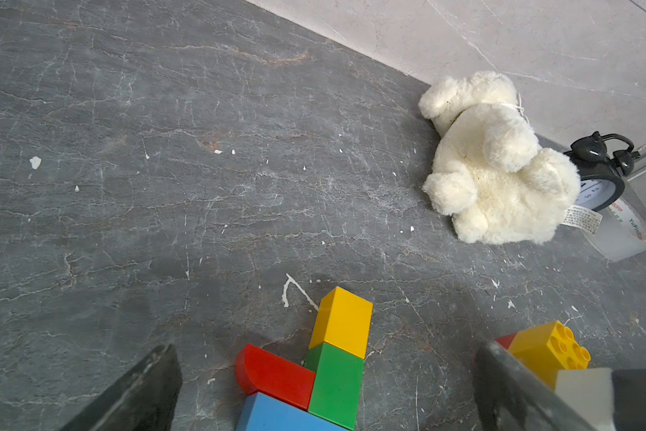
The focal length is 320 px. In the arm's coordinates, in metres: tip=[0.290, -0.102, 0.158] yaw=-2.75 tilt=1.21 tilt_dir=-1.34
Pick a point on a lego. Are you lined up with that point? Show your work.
Lego: pixel (268, 374)
Going straight down, the gripper lands at: (240, 416)
Offset right in the picture ≈ 0.011 m
Offset up in the picture ≈ 0.018 m
Picture right, in the arm's axes = (cos(yaw), sin(yaw)) = (cos(-2.75), sin(-2.75)) = (-0.924, -0.382)
Picture up, in the arm's axes = (-sin(yaw), cos(yaw)) = (0.382, -0.924)
Move = offset right · picture right + offset up · picture up = 0.011 · (-0.924, -0.382) + 0.018 · (0.382, -0.924) = (-0.003, -0.021) m
Target = tip + move = (0.290, -0.102) + (-0.003, -0.021) = (0.287, -0.123) m
Length of the move = √((-0.003)² + (-0.021)²) = 0.021 m
Lined up (within 0.02 m)? 0.021 ≥ 0.02, so no
